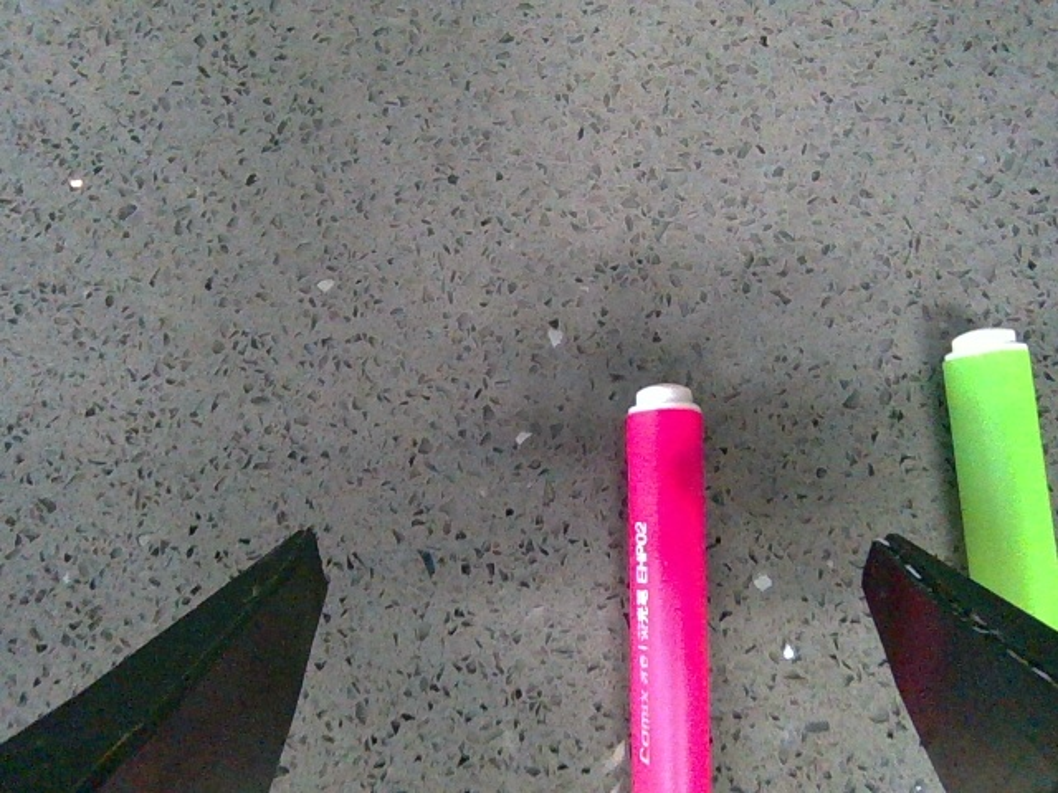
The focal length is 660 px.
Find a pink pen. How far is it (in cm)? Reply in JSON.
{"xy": [667, 595], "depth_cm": 12.3}
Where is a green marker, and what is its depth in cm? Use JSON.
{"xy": [1002, 470], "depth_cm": 12.6}
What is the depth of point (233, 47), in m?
0.158
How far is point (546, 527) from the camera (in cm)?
13.7
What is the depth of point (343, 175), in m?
0.151
